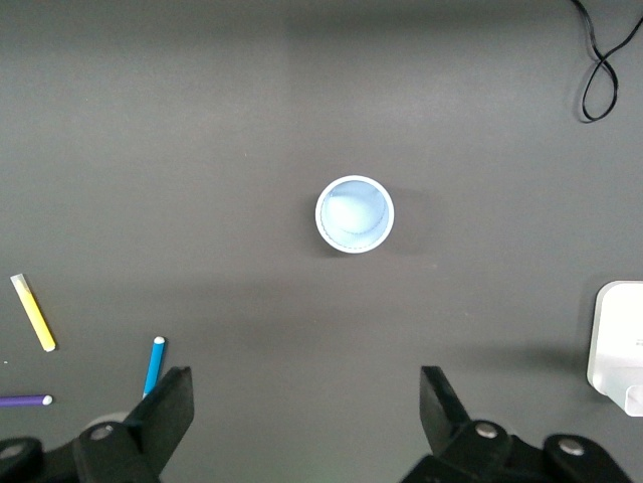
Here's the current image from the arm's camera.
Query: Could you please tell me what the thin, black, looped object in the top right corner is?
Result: A black cable
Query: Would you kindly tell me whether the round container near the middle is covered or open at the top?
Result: It is open at the top.
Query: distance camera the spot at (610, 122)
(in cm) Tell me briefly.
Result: About 49.8 cm.
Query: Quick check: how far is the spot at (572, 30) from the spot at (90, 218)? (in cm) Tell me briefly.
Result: Around 71.1 cm, point to point.
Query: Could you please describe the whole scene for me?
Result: A plain grey surface is seen from above, with a round white-rimmed cup with a pale blue inside near the middle. Yellow, blue and purple marker-like sticks lie on the left, while a black cable and a white rounded object are on the right. Two black gripper fingers reach in from the bottom edge.
